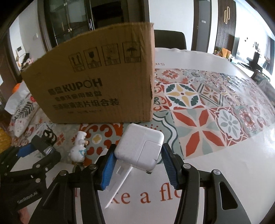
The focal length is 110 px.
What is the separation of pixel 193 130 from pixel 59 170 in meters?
0.25

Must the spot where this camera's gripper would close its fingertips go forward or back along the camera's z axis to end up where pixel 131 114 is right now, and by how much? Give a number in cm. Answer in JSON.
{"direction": "forward", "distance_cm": 3.5}

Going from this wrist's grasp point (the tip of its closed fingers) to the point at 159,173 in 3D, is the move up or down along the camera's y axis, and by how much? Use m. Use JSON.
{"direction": "down", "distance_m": 0.039}

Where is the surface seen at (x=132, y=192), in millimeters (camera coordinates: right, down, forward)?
(-9, 98, 116)

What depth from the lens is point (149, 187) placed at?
0.12 meters

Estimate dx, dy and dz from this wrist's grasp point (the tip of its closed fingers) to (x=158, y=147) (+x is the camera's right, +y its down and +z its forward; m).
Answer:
(0.017, -0.009, -0.030)

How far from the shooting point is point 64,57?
0.285 feet

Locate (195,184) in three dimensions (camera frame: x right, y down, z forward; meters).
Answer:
(0.036, 0.043, 0.052)

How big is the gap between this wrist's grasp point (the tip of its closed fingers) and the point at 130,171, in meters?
0.04

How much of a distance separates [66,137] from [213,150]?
0.898 ft

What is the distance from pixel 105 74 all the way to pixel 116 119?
0.09 m

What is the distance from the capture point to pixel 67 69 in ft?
0.33

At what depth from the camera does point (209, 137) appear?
0.513 ft

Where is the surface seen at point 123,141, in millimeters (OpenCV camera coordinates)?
(-16, 23, 103)

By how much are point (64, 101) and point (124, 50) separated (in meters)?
0.13

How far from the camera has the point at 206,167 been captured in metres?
0.12

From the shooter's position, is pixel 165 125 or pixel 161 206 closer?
pixel 161 206

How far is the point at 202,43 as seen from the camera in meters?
2.29

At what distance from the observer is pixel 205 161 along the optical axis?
0.13 meters

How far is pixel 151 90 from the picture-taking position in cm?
12.8

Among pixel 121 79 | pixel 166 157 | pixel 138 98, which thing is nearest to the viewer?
pixel 166 157

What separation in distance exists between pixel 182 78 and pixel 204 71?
0.13 meters

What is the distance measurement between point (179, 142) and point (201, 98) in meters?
0.13

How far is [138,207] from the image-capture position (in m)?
0.10

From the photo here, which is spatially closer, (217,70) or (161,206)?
(161,206)

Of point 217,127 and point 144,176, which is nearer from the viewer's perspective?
point 144,176

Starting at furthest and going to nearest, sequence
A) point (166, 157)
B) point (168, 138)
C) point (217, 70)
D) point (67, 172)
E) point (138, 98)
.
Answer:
point (217, 70)
point (168, 138)
point (138, 98)
point (166, 157)
point (67, 172)
